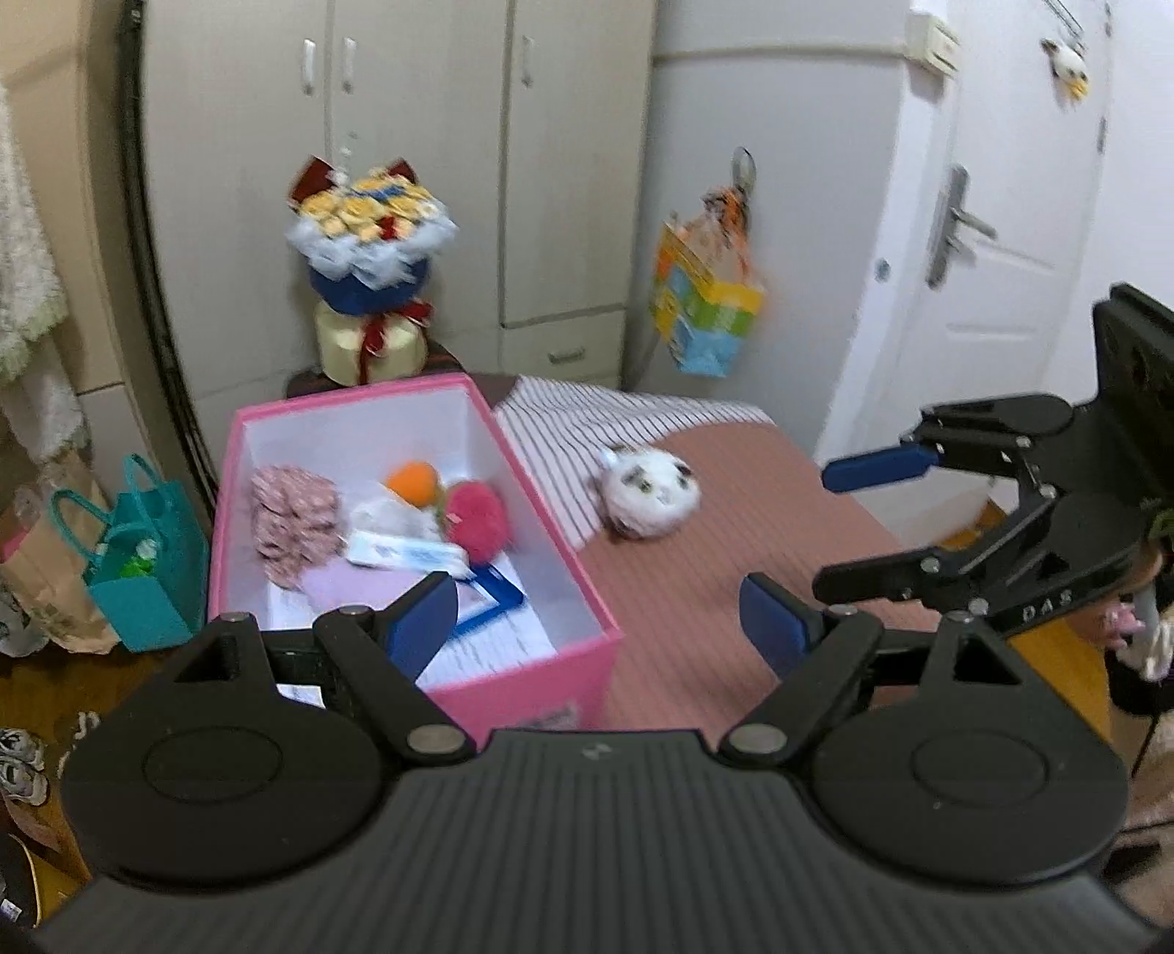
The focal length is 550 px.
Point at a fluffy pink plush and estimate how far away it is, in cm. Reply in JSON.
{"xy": [475, 511], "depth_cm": 39.3}
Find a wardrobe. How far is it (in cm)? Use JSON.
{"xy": [511, 104], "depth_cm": 91.6}
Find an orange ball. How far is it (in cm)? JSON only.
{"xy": [417, 481], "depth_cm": 44.7}
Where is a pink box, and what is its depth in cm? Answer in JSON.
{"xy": [352, 435], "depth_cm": 43.2}
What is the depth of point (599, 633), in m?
0.275
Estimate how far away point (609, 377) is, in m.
1.460
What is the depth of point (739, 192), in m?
0.916
